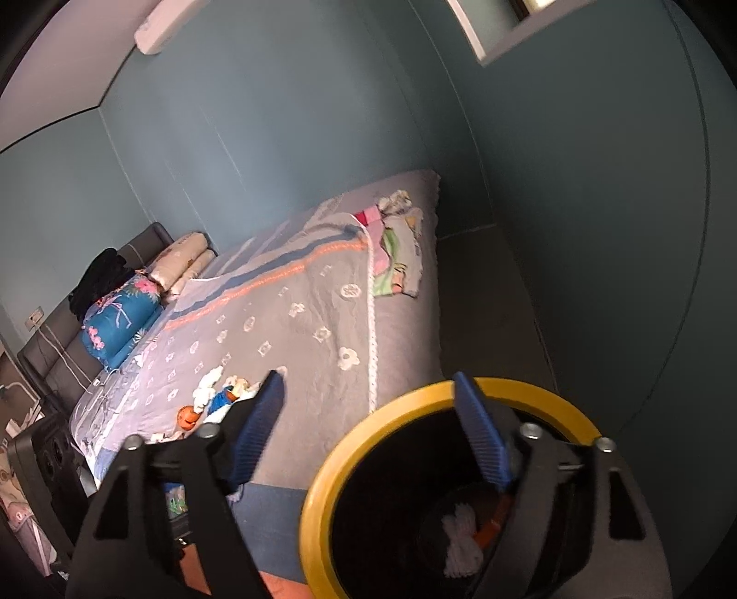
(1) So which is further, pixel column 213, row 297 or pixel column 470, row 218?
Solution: pixel column 470, row 218
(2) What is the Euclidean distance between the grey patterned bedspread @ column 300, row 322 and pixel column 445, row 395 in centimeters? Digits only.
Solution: 41.9
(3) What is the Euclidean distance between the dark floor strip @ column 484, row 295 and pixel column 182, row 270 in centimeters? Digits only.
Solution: 194.4
